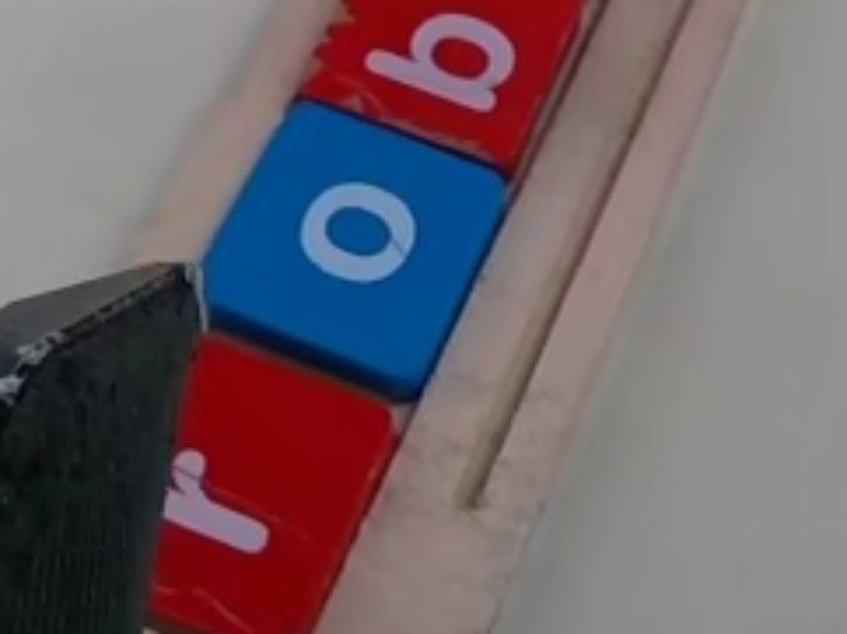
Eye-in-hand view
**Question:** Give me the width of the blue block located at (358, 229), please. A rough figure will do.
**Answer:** around 3 centimeters

